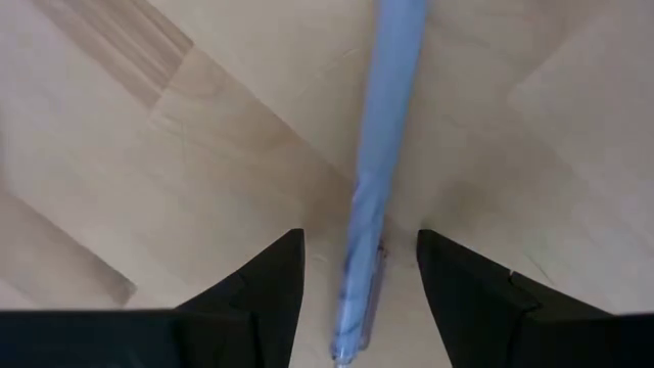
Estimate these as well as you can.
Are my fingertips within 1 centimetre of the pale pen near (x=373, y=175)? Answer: nope
